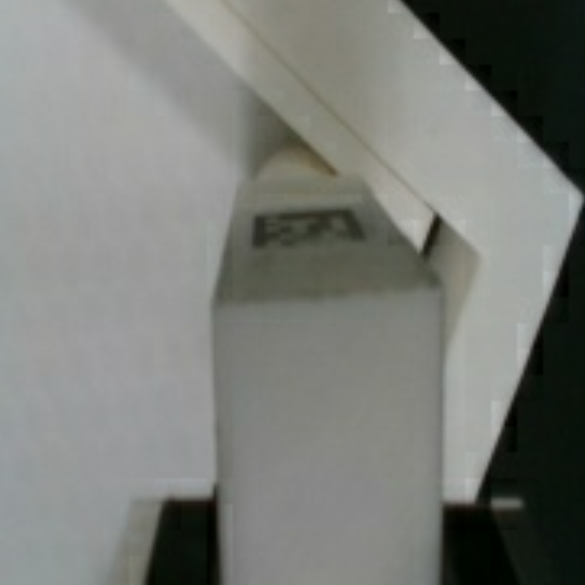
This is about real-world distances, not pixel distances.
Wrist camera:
- distance between pixel 121,286 and pixel 244,101: 5.0 cm
- pixel 121,286 camera range: 15.7 cm
- pixel 95,518 distance from lens: 16.9 cm
- depth of pixel 46,489: 16.6 cm
- pixel 143,124 depth: 14.9 cm
